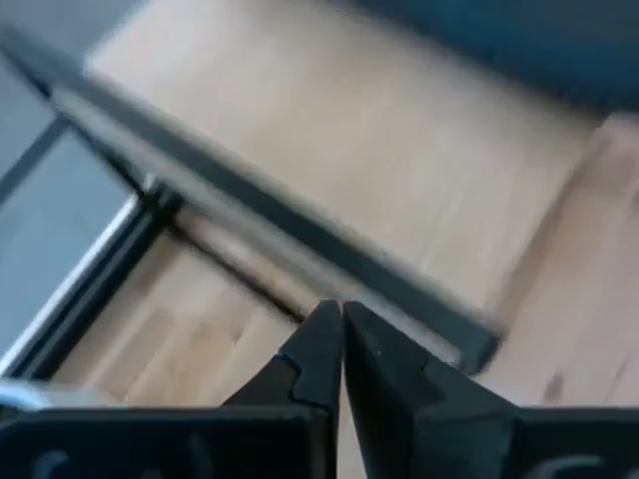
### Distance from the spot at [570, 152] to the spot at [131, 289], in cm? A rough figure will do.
29 cm.

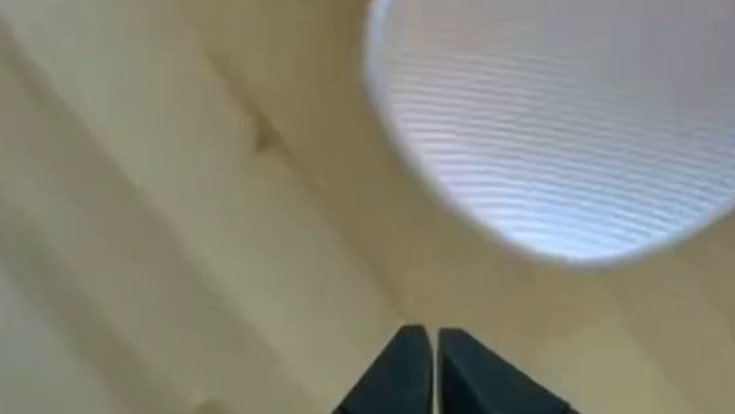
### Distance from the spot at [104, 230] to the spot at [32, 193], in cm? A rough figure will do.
3 cm.

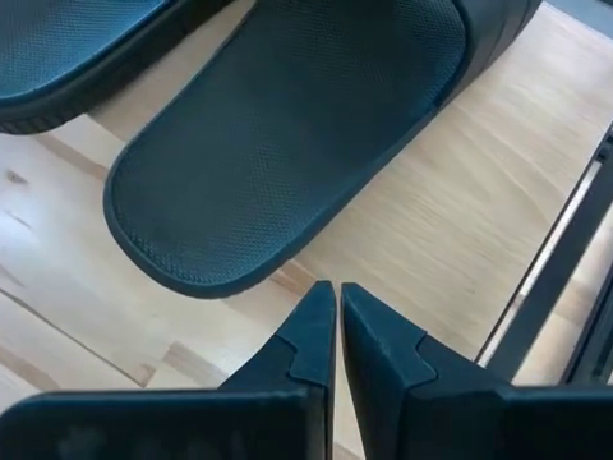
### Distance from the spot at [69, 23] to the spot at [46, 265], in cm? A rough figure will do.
22 cm.

